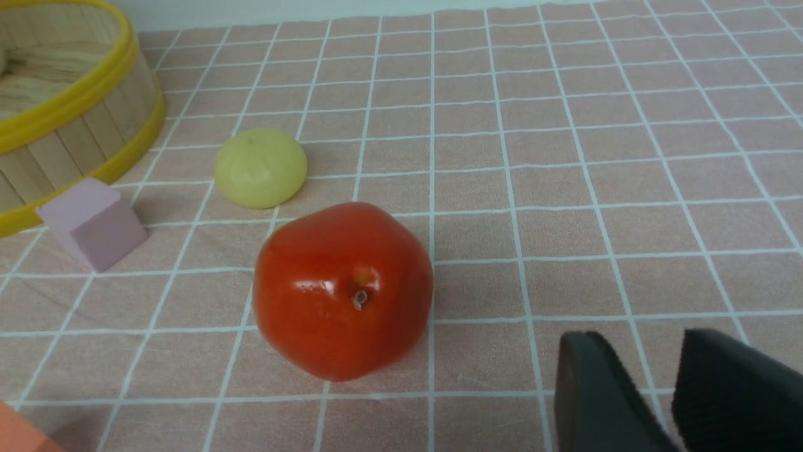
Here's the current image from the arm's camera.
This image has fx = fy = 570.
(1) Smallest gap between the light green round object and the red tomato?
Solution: Around 3.7 inches.
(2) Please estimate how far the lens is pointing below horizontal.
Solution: Around 44°.
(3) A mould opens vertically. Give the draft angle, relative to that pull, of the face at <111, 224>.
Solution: Around 0°.
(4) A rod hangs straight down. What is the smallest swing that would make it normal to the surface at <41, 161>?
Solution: Around 88°.
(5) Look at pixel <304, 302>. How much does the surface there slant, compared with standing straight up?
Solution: Around 33°.
